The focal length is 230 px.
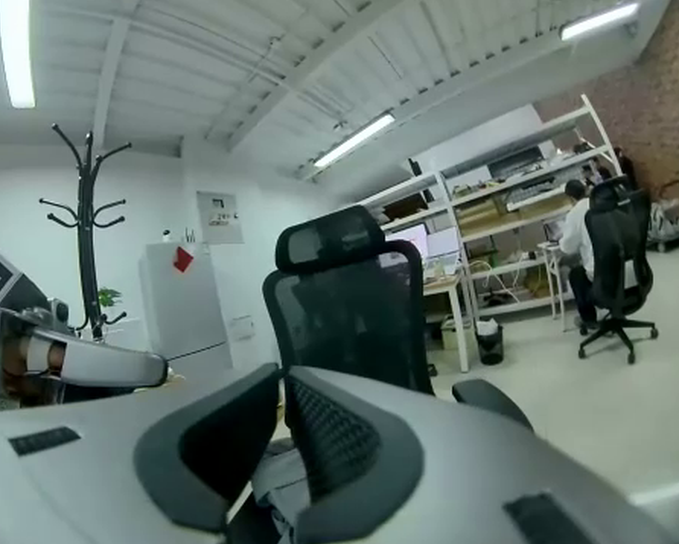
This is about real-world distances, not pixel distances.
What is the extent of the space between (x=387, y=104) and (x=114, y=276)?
137.71 inches

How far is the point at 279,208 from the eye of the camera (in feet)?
9.820

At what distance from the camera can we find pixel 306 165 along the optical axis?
349.7 cm

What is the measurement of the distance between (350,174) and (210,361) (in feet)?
11.071

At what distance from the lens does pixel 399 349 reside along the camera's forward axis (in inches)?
24.95

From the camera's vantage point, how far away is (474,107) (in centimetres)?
250.9

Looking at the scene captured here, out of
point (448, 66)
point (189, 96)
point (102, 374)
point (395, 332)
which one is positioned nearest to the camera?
point (102, 374)

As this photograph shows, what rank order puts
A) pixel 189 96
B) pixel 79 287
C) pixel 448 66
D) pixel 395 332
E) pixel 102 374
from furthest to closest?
1. pixel 448 66
2. pixel 189 96
3. pixel 79 287
4. pixel 395 332
5. pixel 102 374

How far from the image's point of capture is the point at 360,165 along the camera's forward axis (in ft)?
11.606

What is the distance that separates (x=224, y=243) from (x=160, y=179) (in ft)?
3.182

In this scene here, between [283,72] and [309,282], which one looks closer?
[309,282]

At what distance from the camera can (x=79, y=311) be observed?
3.503 ft

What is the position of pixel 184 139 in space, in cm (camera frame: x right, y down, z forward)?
(-161.0, -144.8, 187.3)

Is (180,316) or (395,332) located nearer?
(395,332)

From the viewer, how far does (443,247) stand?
6.935 ft

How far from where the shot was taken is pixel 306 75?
61.32 inches

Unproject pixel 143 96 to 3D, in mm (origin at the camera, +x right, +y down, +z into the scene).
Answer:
(-1603, -1532, 1189)

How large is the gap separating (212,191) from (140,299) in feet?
4.328

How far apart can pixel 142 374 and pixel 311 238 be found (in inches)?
25.43

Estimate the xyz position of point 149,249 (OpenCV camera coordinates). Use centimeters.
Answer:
(-128.1, -14.3, 122.5)

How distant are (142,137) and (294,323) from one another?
2.625 metres

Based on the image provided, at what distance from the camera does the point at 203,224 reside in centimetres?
194.1
